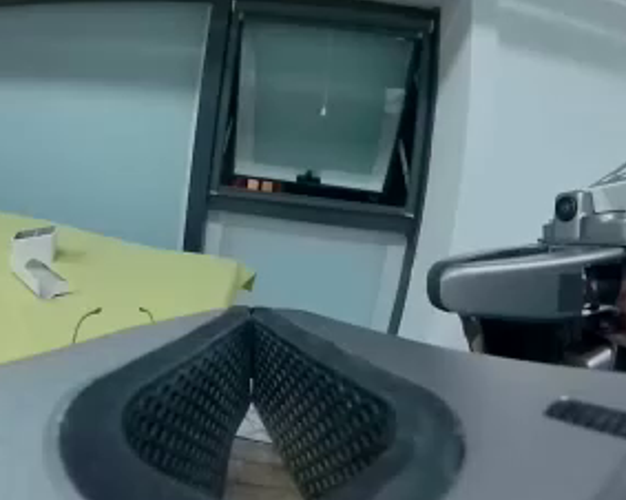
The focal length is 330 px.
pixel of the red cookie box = no red cookie box in view
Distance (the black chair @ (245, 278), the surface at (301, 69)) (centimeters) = not in view
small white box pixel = (40, 259)
